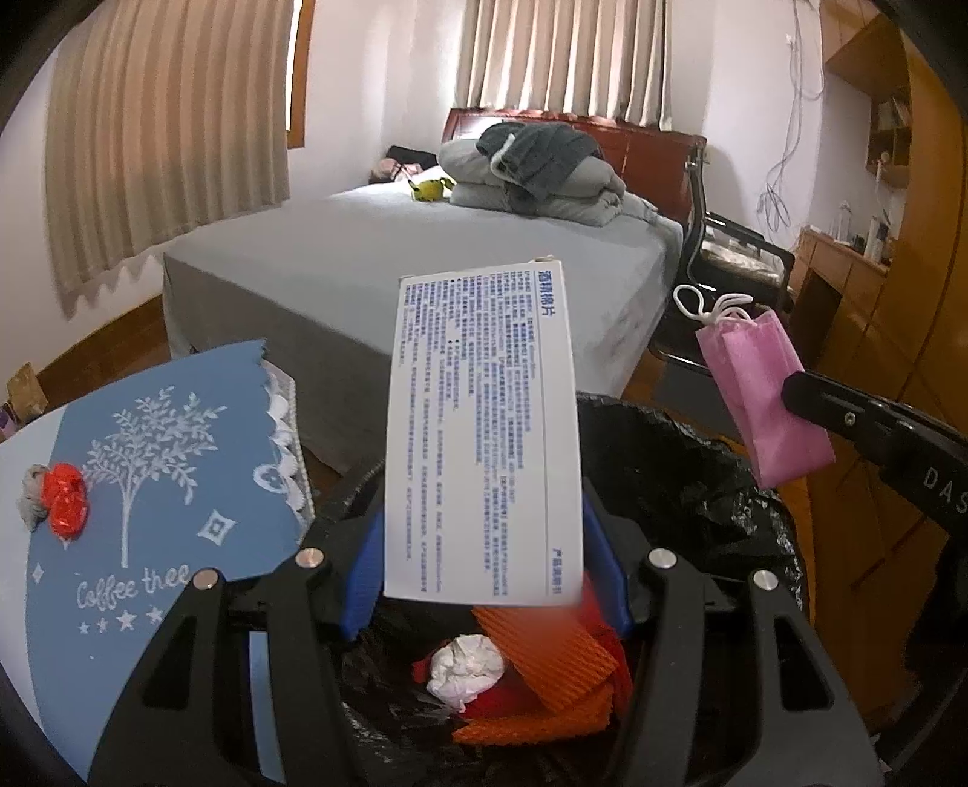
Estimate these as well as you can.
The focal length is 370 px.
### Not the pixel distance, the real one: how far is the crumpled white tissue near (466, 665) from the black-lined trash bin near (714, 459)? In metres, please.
Around 0.250m.

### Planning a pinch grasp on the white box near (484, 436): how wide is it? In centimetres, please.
Maybe 5.2cm.

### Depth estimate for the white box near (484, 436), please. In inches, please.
About 3.8in.

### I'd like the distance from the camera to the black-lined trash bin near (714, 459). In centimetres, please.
Roughly 25.6cm from the viewpoint.

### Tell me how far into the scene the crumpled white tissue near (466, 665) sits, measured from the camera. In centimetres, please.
The depth is 22.5cm.

